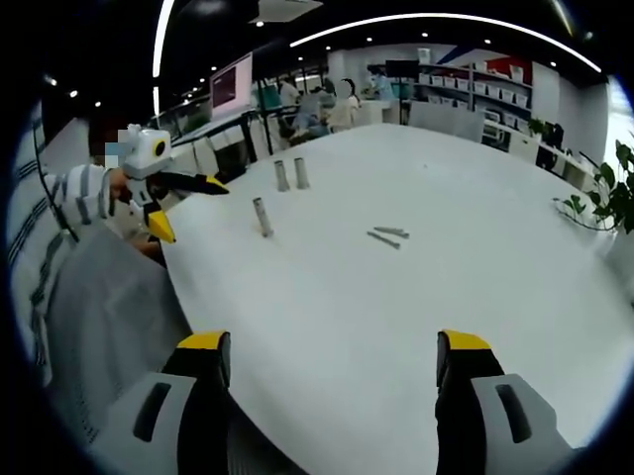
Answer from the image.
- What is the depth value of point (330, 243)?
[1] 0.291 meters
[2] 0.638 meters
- [1]
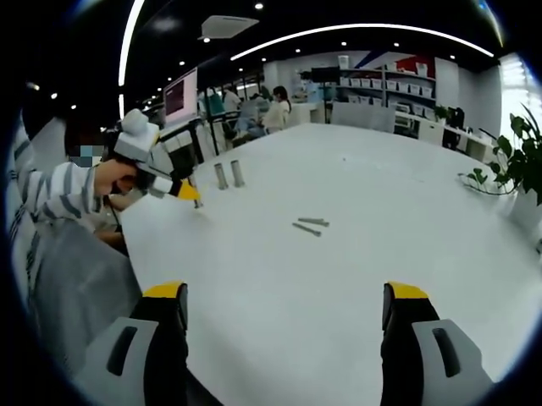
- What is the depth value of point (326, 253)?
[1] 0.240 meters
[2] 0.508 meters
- [1]
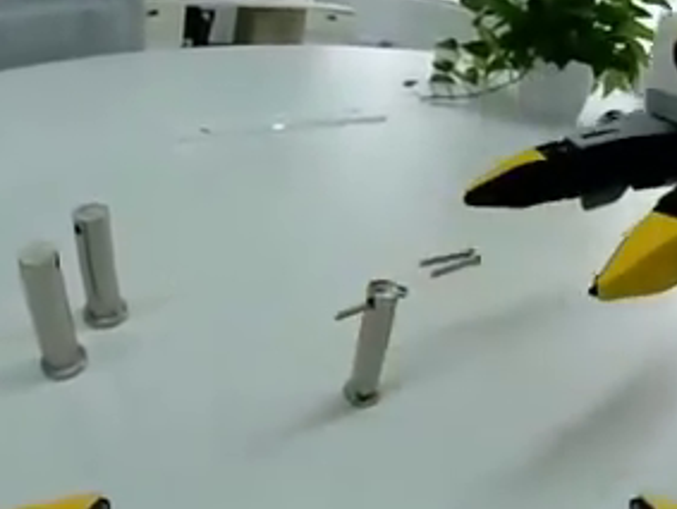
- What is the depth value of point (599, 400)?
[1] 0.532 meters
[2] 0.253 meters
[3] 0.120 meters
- [2]
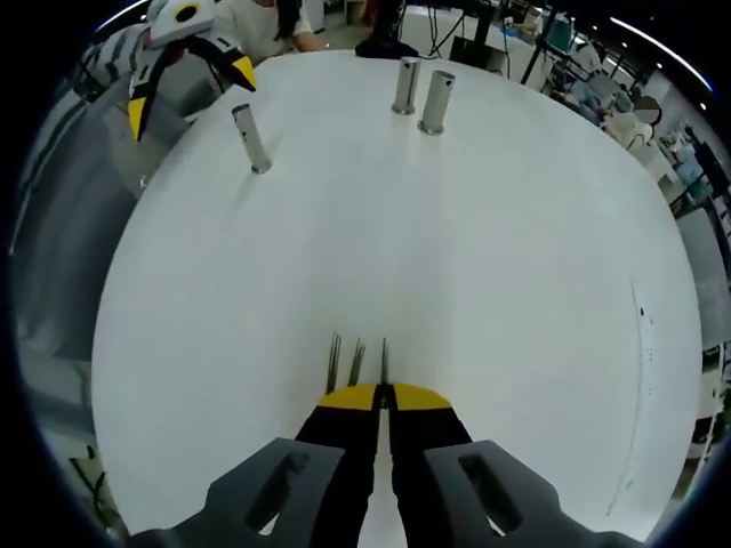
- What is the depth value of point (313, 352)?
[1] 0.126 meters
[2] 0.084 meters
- [1]
